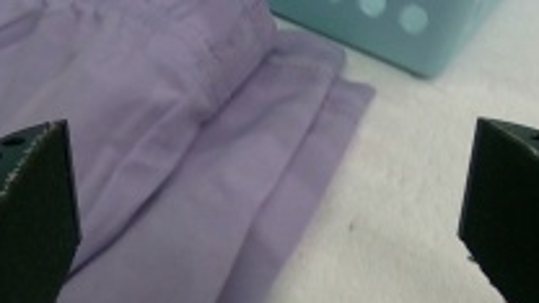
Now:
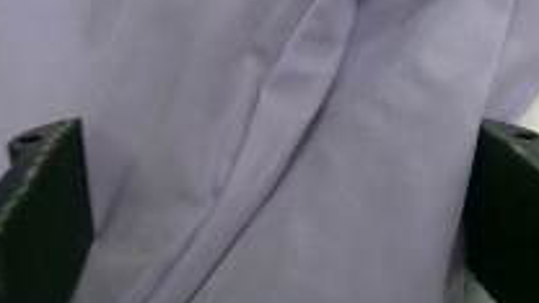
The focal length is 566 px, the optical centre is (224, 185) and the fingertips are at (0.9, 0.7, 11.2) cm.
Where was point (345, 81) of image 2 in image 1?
[178, 178]
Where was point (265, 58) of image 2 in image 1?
[119, 149]
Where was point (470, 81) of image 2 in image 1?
[252, 193]
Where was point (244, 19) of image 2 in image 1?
[108, 119]
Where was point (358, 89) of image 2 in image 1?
[178, 183]
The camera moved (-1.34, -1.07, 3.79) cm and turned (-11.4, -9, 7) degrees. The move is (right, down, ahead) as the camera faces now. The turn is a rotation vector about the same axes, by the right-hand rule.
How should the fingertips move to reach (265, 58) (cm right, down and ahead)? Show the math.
In image 1: (119, 149)
Lens distortion: small
Corrected for the turn = (119, 149) rotated by (11.4, 9, -7) degrees = (197, 43)
Disparity in x = 197 − 265 = -68 px
Pixels from centre = 197 − 224 = -27 px
Depth = (focal length × move right − pixels from centre × move ahead) / disparity = (566 × (-1.34) − (-27) × 3.79) / (-68) = (-758.44 − (-102.33)) / (-68) = -656.11 / (-68) = 9.6 cm
Right of the camera = (x − centre x) × depth / focal length = (265 − 224) × 9.6 / 566 = 0.7 cm
Down from the camera = (y − centre y) × depth / focal length = (58 − 185) × 9.6 / 566 = -2.2 cm
Offset = (right, down, depth) − fingertips = (0.7, -2.2, 9.6) − (0.9, 0.7, 11.2) = (-0.2, -2.9, -1.6) cm
Would the fingertips close on that exact spot? no
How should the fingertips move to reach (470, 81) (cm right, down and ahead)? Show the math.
In image 1: (252, 193)
Lens distortion: small
Corrected for the turn = (252, 193) rotated by (11.4, 9, -7) degrees = (338, 69)
Disparity in x = 338 − 470 = -132 px
Pixels from centre = 338 − 224 = 114 px
Depth = (focal length × move right − pixels from centre × move ahead) / disparity = (566 × (-1.34) − 114 × 3.79) / (-132) = (-758.44 − 432.06) / (-132) = -1190.5 / (-132) = 9.0 cm
Right of the camera = (x − centre x) × depth / focal length = (470 − 224) × 9.0 / 566 = 3.9 cm
Down from the camera = (y − centre y) × depth / focal length = (81 − 185) × 9.0 / 566 = -1.7 cm
Offset = (right, down, depth) − fingertips = (3.9, -1.7, 9.0) − (0.9, 0.7, 11.2) = (3.0, -2.4, -2.2) cm
Would the fingertips close on that exact spot? no
